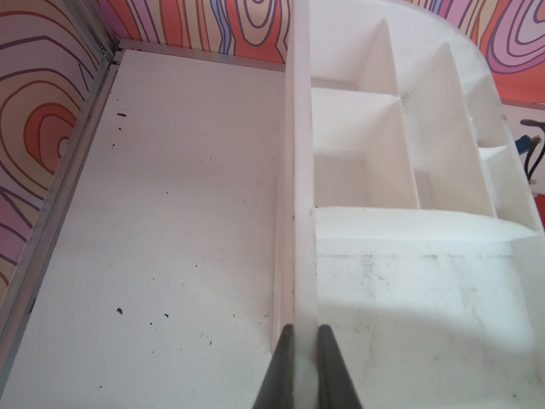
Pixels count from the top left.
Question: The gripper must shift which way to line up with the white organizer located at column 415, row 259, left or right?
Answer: right

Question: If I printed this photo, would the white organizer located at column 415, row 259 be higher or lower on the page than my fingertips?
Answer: higher

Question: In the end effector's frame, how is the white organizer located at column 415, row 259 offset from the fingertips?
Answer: 7.3 cm to the right, 2.1 cm down, 6.9 cm forward

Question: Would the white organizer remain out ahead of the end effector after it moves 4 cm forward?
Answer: yes

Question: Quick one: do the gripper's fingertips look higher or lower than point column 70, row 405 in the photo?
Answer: higher

